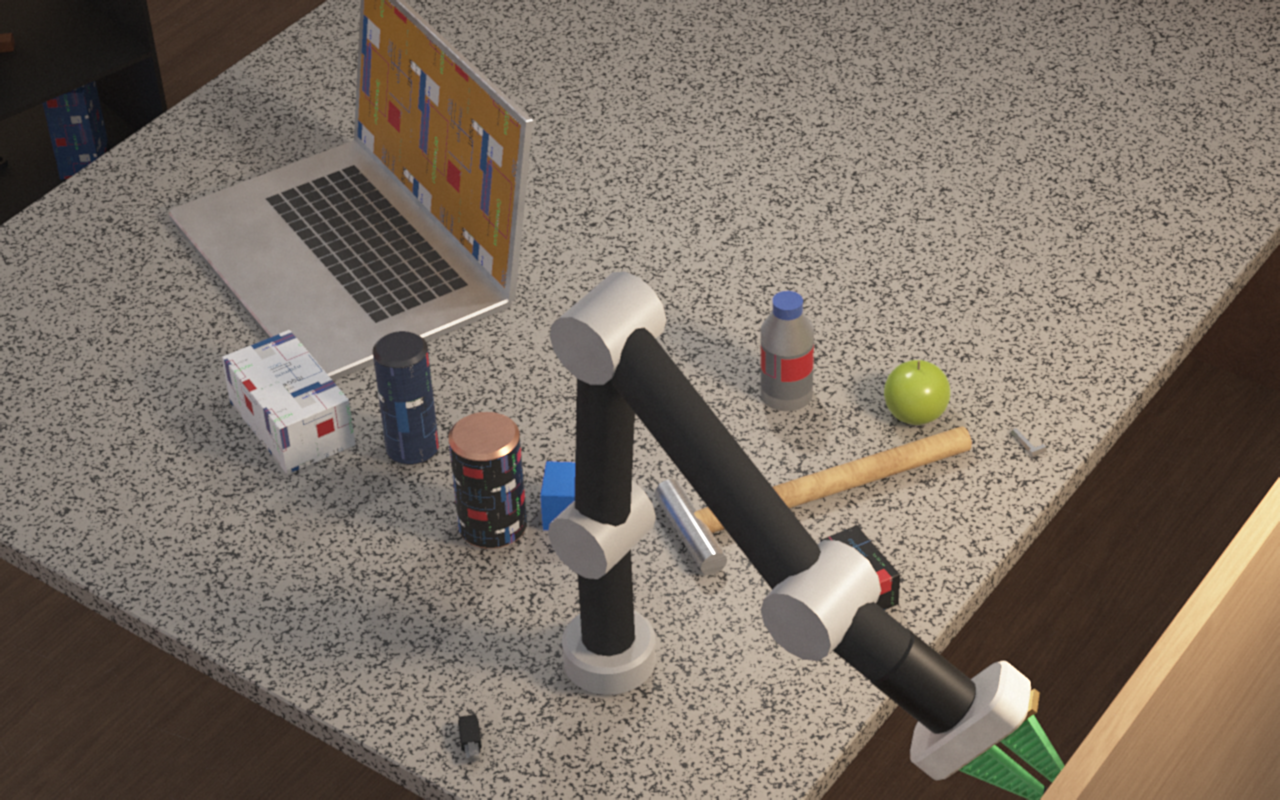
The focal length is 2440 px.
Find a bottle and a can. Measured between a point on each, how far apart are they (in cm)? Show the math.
Bottle: pixel (787, 354), depth ≈ 239.2 cm
Can: pixel (406, 397), depth ≈ 233.7 cm
Offset in the image plane ≈ 37.1 cm
Depth offset = 239.2 - 233.7 = 5.5 cm
Distance = √(offset in the image plane² + depth offset²) = √(37.1² + 5.5²) = 37.5 cm
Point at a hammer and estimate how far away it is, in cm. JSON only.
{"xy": [803, 490], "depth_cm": 232.4}
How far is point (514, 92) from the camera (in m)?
2.88
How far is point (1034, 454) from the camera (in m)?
2.38
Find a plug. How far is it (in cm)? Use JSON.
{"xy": [470, 737], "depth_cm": 211.7}
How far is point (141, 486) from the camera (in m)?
2.39
